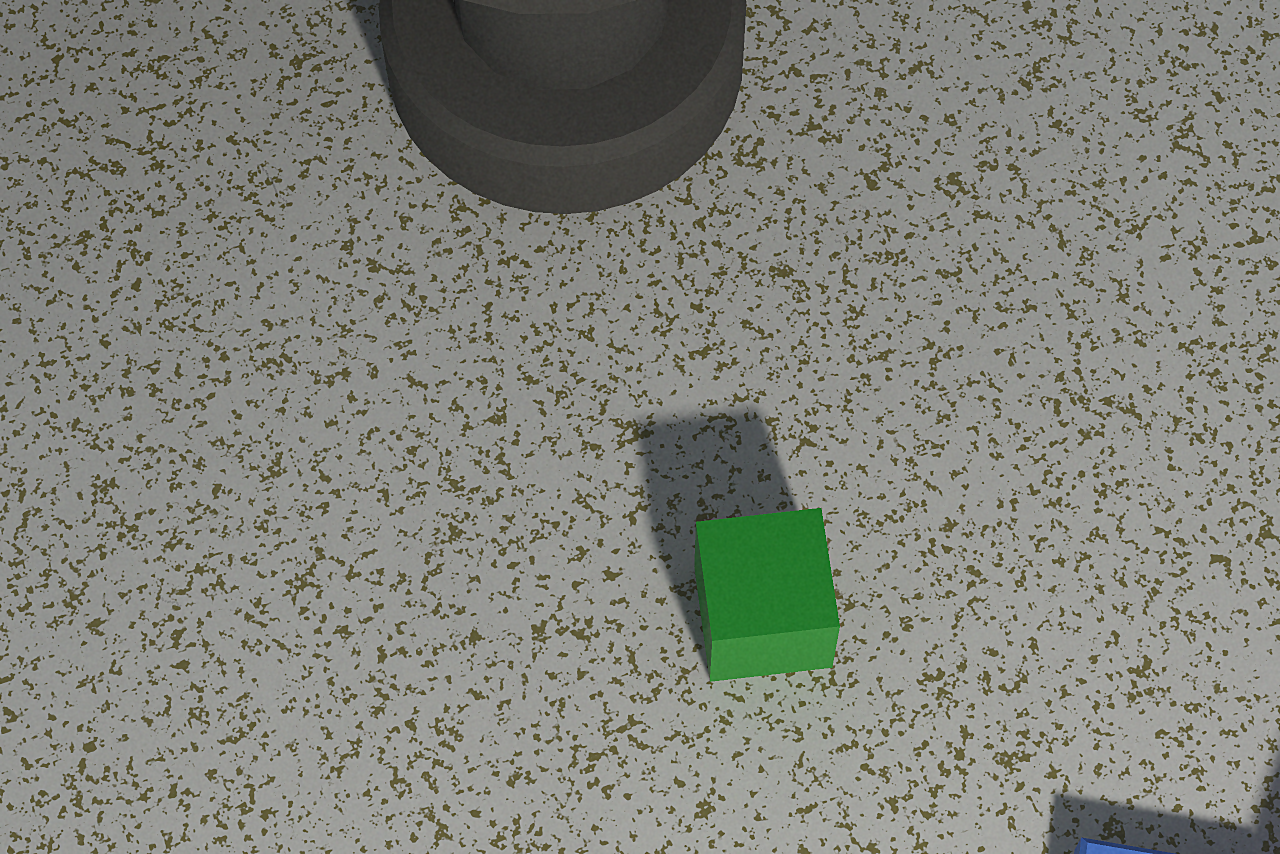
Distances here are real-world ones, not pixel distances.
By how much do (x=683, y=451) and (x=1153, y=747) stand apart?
0.146 metres

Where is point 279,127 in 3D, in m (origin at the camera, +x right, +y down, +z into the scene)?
(-0.103, -0.085, 0.776)

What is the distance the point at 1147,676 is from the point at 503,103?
230 mm

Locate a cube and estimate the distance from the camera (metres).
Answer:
[766,594], 0.684 metres

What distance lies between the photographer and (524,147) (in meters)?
0.734

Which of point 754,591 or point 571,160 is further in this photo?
point 571,160

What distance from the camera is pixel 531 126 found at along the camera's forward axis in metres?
0.735

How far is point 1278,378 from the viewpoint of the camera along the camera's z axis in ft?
2.436

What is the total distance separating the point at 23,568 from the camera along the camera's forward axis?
0.722 meters

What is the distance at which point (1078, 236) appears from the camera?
76.0 centimetres

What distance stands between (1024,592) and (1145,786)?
60 millimetres

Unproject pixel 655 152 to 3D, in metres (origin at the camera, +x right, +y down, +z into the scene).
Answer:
(0.004, -0.075, 0.742)

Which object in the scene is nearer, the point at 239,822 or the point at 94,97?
the point at 239,822

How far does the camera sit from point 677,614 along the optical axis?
71.6 centimetres

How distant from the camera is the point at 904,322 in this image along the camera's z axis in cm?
75.0

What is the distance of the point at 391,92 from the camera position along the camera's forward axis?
0.773 m

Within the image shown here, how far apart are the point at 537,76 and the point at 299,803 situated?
0.667 ft
